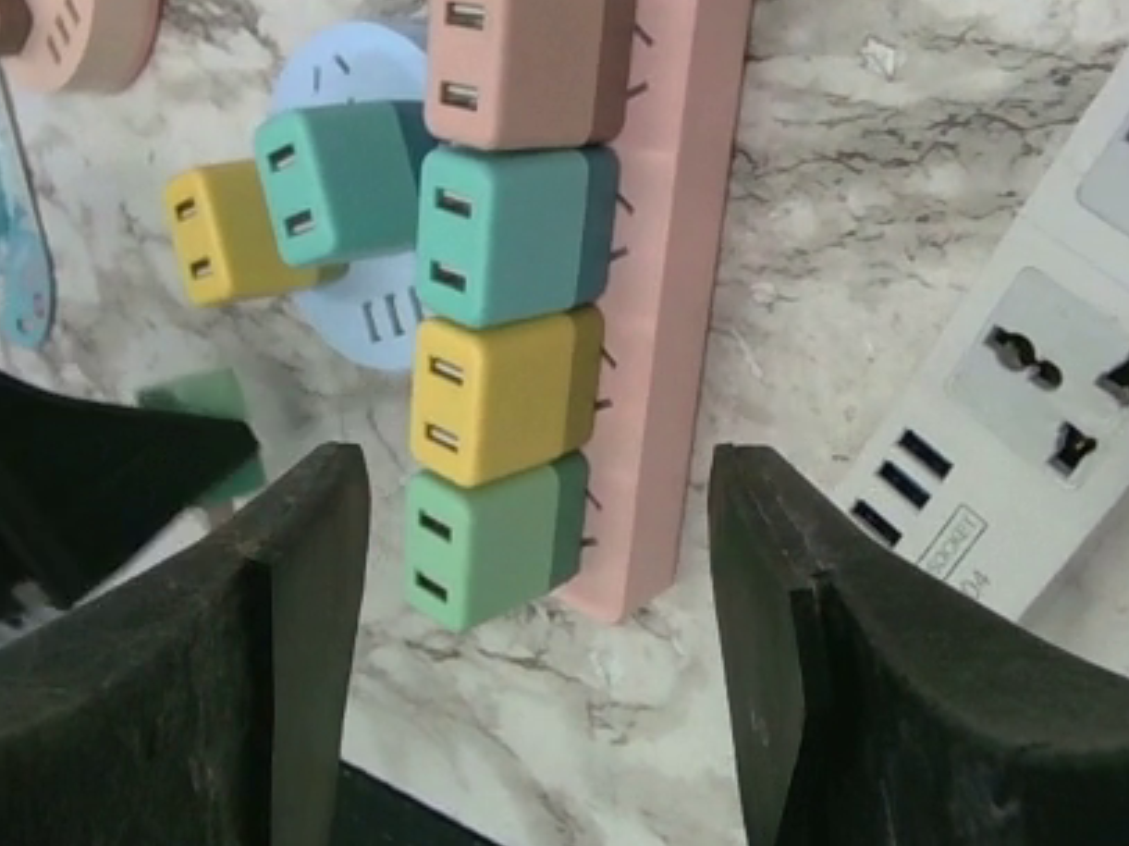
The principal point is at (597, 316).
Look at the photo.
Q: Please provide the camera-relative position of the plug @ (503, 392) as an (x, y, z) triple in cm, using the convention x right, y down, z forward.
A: (-2.3, 1.9, 29.3)
